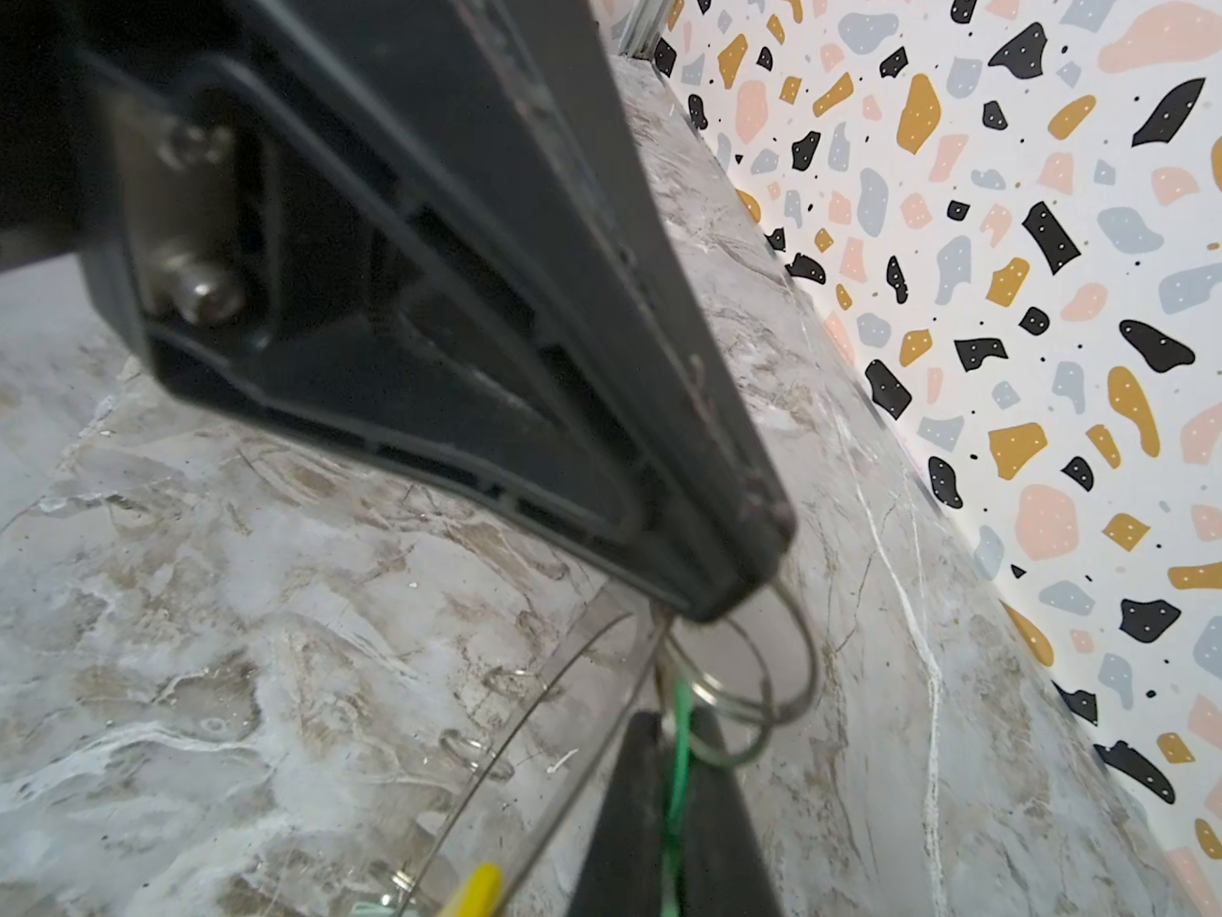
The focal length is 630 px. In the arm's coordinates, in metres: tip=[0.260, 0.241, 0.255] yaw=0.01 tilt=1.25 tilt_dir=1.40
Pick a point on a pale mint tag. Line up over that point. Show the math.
Pale mint tag: pixel (370, 911)
Going straight down, the gripper lands at: (380, 899)
Gap right in the image: about -0.003 m
Gap up in the image: about -0.004 m
Image right, in the arm's axes = (cos(yaw), sin(yaw)) = (cos(0.01), sin(0.01)) = (1.000, 0.010)
Image up, in the arm's axes = (-sin(yaw), cos(yaw)) = (-0.010, 1.000)
Move = gap right * image right + gap up * image up = -0.003 * (1.000, 0.010) + (-0.004) * (-0.010, 1.000) = (-0.003, -0.004) m
Target = tip + move = (0.260, 0.241) + (-0.003, -0.004) = (0.257, 0.237) m
Distance to move = sqrt((-0.003)^2 + (-0.004)^2) = 0.005 m
Lined up to begin with (within 0.02 m)? 0.005 < 0.02, so yes
